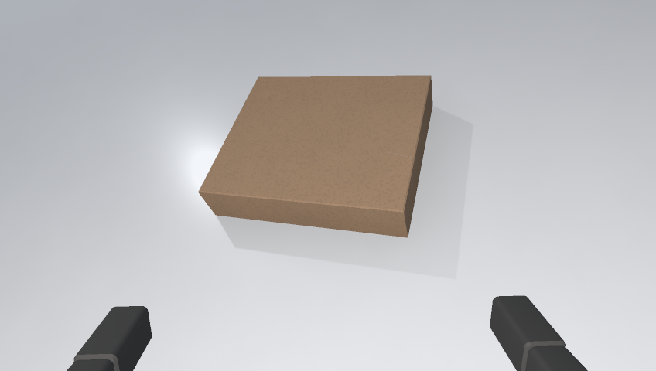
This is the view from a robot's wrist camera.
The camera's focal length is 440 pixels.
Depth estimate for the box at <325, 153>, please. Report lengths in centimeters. Its depth is about 31.4 centimeters.
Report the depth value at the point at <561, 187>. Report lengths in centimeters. Roughly 29.2 centimeters from the viewpoint.
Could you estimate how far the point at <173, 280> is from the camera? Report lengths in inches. Approximately 12.4 inches.
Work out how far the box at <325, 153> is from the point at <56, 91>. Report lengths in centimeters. The distance is about 38.0 centimeters.
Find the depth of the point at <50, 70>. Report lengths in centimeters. The camera is 54.6 centimeters from the point at <50, 70>.
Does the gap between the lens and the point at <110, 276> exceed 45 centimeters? no
